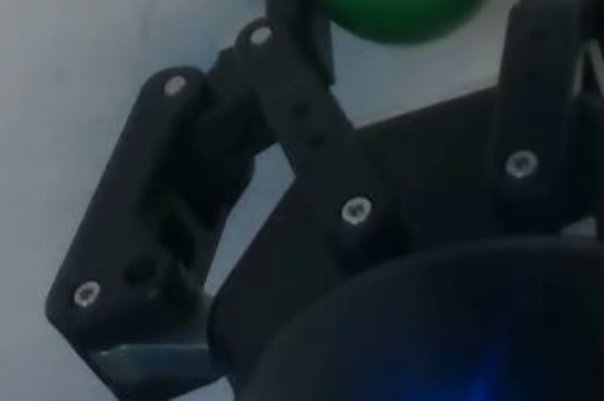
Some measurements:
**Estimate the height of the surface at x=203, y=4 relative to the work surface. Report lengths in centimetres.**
0.0 centimeters.

